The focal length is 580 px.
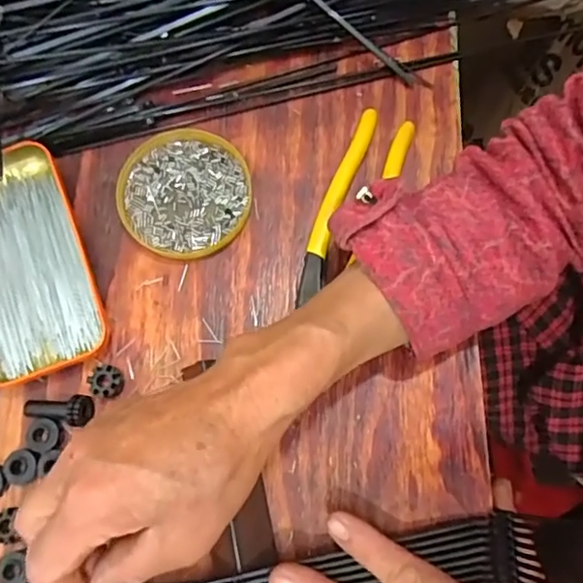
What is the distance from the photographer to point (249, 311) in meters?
0.357

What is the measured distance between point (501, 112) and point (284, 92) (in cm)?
48.4

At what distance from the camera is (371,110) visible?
375mm

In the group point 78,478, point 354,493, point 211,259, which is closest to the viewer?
point 78,478

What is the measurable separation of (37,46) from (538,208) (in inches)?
12.66

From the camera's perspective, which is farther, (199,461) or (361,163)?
(361,163)

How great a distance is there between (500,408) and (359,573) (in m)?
0.272

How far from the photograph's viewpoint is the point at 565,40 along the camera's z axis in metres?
0.699

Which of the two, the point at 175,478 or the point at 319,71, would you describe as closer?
the point at 175,478

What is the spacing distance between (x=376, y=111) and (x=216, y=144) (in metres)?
0.105

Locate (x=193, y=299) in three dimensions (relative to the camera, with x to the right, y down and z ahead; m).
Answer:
(-0.061, 0.005, 0.361)

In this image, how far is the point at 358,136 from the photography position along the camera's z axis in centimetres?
37.4

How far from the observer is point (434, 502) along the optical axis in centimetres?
32.7

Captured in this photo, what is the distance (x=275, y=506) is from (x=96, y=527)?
0.369 ft

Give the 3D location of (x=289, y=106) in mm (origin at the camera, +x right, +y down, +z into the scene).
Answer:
(-2, -125, 393)

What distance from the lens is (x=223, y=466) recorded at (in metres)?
0.256

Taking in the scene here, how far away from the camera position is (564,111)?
28.5cm

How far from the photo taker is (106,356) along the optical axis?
1.157ft

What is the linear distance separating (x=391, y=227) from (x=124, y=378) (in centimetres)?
18.1

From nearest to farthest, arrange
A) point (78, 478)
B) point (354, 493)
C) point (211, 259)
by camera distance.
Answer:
1. point (78, 478)
2. point (354, 493)
3. point (211, 259)

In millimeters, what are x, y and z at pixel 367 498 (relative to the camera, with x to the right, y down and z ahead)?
(43, 116, 328)

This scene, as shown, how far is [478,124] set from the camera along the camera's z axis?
786 millimetres
